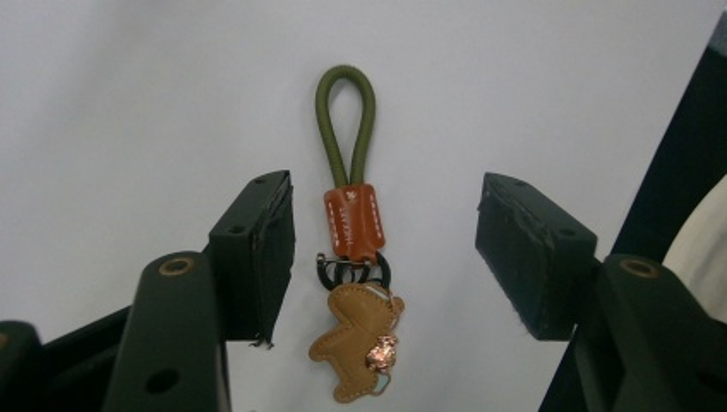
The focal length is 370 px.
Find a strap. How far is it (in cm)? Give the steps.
Position in the image: (342, 72)
Edge pixels: (345, 66), (345, 184)
Size in the image = 184 - 66 = 118 px
Physical size ≈ 6.4 cm
Depth = focal length × physical size / size in the image = 370 × 6.4 / 118 = 20.1 cm
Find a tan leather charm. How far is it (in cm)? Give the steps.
Position in the image: (357, 344)
Edge pixels: (324, 334), (395, 353)
Size in the image = √((395 - 324)² + (353 - 334)²) = 73 px
Physical size ≈ 3.5 cm
Depth = focal length × physical size / size in the image = 370 × 3.5 / 73 = 17.7 cm
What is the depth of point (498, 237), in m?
0.100
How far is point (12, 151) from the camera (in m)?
0.182
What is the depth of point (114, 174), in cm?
18.5
